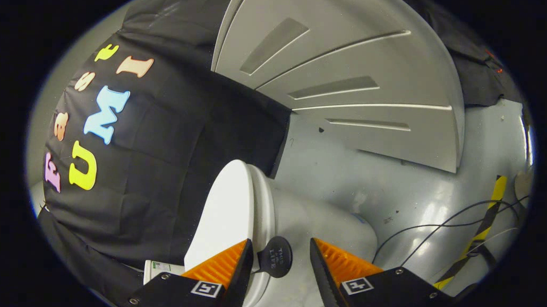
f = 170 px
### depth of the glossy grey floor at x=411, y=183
0.405 meters

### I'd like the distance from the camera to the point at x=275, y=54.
0.205 meters

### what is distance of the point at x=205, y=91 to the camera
0.986 meters

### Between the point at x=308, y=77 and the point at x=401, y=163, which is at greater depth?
the point at x=401, y=163

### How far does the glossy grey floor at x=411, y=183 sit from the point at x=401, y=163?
0.086 meters

